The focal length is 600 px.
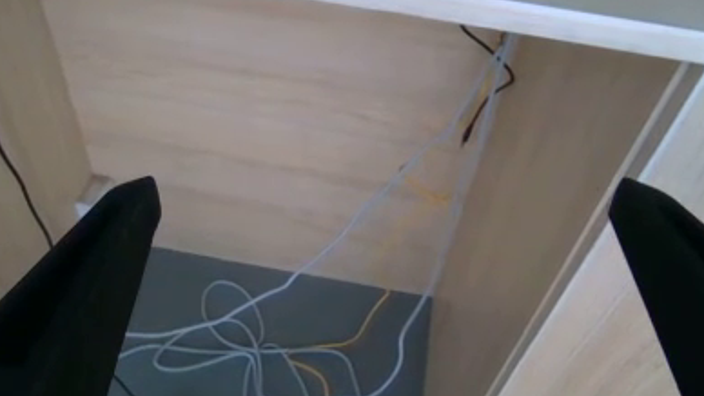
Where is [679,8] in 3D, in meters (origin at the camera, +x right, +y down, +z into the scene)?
(0.205, -0.118, 0.371)

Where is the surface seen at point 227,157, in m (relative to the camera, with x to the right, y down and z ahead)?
(-0.236, -0.076, 1.124)

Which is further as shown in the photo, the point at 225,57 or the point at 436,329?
the point at 436,329

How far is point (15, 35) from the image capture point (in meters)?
0.836

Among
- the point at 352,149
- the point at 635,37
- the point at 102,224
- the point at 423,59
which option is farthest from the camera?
the point at 352,149

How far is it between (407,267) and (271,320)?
0.316m

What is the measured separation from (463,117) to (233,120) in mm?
406

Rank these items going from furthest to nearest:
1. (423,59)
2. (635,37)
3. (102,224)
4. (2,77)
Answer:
1. (423,59)
2. (2,77)
3. (635,37)
4. (102,224)

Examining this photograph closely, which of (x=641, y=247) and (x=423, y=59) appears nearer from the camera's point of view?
(x=641, y=247)

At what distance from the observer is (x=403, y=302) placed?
51.47 inches

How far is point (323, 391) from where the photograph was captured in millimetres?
1176

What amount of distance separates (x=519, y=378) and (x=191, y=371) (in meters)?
0.769

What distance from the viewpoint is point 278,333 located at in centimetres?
124.6

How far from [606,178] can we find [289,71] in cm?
61.5

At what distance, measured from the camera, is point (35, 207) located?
3.062ft

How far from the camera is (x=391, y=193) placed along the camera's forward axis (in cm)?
113.5

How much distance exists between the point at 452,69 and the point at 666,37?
1.935 feet

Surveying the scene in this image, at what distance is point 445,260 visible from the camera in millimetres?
1209

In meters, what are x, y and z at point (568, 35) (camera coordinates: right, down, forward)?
(0.135, -0.100, 0.368)

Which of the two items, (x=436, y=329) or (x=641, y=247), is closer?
(x=641, y=247)

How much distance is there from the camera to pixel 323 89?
994 mm

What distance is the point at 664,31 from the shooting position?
1.169 feet

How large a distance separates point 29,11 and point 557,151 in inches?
30.49
